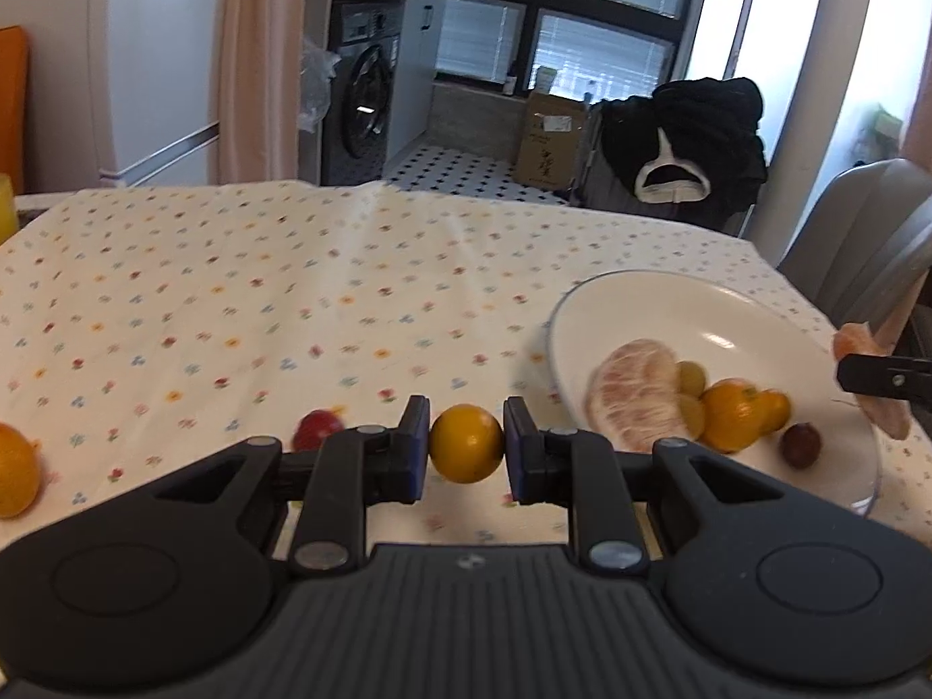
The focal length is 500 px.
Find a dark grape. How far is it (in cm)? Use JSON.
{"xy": [800, 444], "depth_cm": 22.0}
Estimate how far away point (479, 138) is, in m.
2.704
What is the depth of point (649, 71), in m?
2.445
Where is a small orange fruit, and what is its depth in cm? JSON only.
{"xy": [466, 444], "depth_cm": 12.6}
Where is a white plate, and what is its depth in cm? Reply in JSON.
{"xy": [711, 312], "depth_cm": 30.9}
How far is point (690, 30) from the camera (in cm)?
214.6
